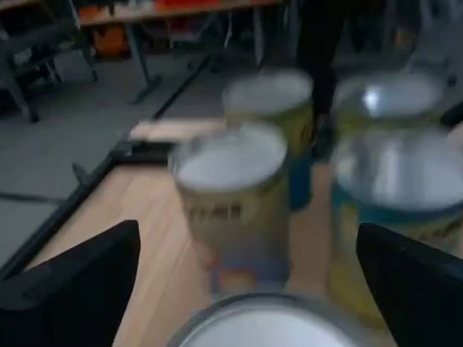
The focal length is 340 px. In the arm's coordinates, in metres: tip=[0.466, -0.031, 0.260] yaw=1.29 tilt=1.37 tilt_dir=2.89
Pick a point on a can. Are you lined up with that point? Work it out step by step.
Can: pixel (228, 163)
Going straight down, the gripper lands: below the image
Gap right in the image ~ -0.010 m
Gap up in the image ~ 0.076 m
Image right, in the arm's axes = (cos(yaw), sin(yaw)) = (cos(1.29), sin(1.29)) = (0.277, 0.961)
Image up, in the arm's axes = (-sin(yaw), cos(yaw)) = (-0.961, 0.277)
Move = gap right * image right + gap up * image up = -0.010 * (0.277, 0.961) + 0.076 * (-0.961, 0.277) = (-0.076, 0.011) m
New position = tip + move = (0.466, -0.031) + (-0.076, 0.011) = (0.390, -0.020) m
Distance to move = sqrt((-0.076)**2 + 0.011**2) = 0.077 m
Lined up (within 0.02 m)? 0.077 >= 0.02, so no
